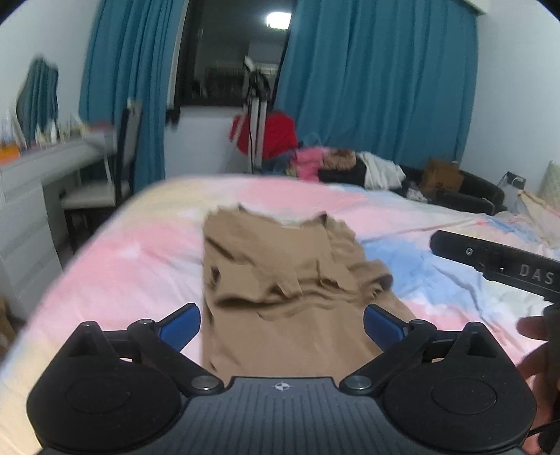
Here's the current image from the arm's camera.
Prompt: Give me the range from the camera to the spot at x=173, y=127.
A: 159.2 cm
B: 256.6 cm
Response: A: 159.2 cm

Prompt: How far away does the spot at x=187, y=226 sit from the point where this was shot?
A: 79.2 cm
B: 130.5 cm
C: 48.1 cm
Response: C: 48.1 cm

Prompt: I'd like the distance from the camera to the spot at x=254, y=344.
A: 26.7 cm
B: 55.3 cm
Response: A: 26.7 cm

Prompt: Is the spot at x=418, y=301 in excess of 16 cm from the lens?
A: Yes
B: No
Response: A: Yes

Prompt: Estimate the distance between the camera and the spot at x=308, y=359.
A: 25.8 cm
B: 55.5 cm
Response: A: 25.8 cm

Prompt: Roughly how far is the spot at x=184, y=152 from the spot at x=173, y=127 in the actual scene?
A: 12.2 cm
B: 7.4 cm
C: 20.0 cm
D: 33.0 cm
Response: C: 20.0 cm

